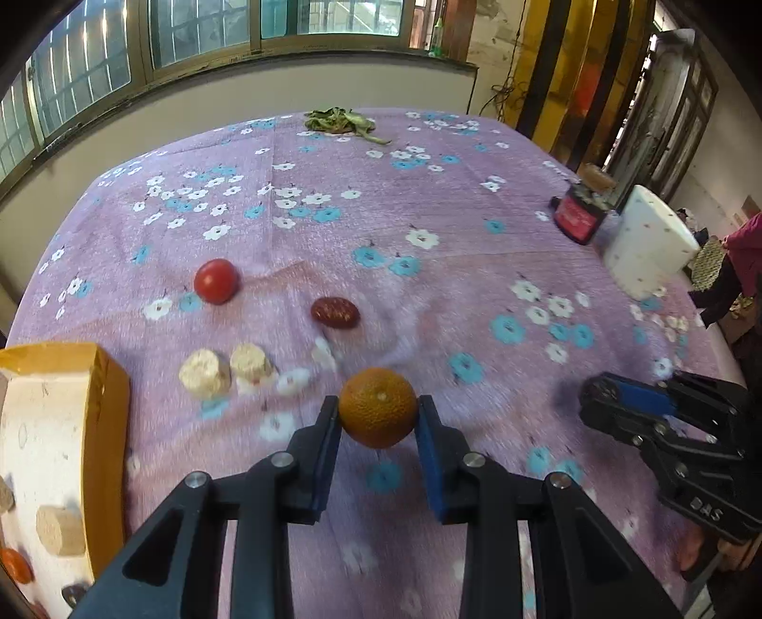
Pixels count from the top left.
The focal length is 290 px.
Q: Which direction, left or right, is a sideways-moving arm going if it passes over the red tomato at (215, 281) before the dark red date at (334, 312)?
A: Right.
Q: After rotating the image 180 degrees, is the red tomato at (215, 281) on the left or right of the dark red date at (334, 312)?
A: Right.
